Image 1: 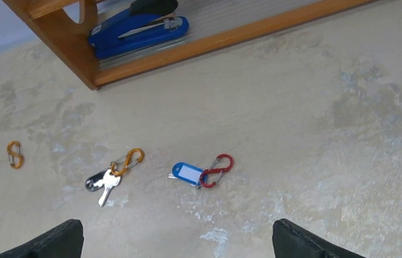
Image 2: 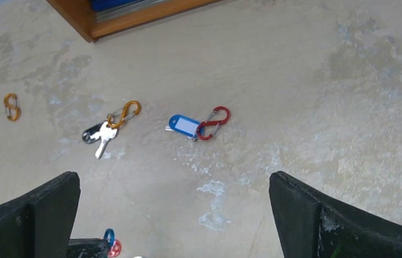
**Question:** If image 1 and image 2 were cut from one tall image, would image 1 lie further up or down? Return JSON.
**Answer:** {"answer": "up"}

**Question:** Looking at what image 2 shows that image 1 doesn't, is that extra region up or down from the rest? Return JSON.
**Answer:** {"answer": "down"}

